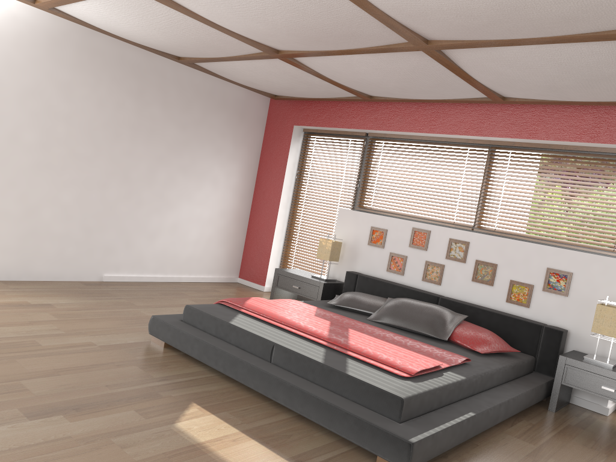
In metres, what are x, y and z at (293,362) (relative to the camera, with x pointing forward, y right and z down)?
(3.15, -0.08, 0.78)

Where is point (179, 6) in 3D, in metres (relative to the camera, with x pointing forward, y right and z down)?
(3.69, -0.89, -1.55)

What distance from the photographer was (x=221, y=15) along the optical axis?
3641 mm

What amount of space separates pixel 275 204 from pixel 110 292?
2345mm

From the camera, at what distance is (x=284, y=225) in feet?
22.2

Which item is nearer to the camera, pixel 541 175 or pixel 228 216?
pixel 541 175

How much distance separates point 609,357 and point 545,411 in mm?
621

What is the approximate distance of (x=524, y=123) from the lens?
478 centimetres

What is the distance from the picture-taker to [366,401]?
111 inches

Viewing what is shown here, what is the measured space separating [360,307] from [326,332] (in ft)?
3.85

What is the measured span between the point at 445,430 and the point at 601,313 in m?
1.92

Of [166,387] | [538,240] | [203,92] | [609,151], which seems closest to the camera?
[166,387]

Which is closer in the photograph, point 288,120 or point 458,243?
point 458,243

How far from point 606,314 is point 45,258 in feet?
15.9

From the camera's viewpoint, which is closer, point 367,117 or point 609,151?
point 609,151

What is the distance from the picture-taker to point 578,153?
4.65 m

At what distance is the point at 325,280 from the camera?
219 inches

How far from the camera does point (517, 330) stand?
4.40 metres

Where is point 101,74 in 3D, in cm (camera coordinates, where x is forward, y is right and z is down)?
(519, -201, -152)

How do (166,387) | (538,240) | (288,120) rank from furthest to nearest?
(288,120) > (538,240) > (166,387)

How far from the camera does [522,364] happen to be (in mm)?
4035

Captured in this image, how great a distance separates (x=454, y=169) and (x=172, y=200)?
3.10m

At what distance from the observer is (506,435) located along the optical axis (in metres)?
3.30
